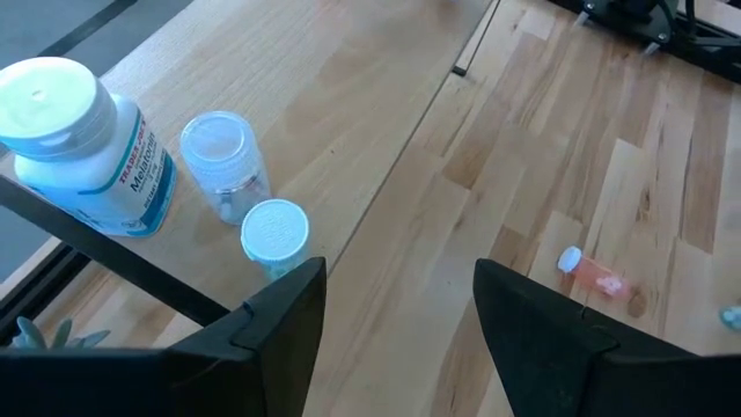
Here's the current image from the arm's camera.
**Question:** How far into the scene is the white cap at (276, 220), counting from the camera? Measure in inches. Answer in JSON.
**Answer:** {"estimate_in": 5.8}

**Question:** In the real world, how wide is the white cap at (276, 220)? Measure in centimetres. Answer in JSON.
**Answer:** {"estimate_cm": 2.6}

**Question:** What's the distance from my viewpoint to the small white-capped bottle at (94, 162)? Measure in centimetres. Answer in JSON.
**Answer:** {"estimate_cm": 14.9}

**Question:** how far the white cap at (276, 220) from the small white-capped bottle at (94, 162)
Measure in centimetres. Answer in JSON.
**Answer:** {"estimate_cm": 7.7}

